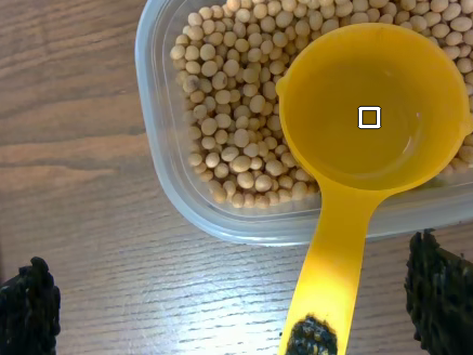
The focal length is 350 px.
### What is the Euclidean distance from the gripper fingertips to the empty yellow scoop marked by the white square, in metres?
0.10 meters

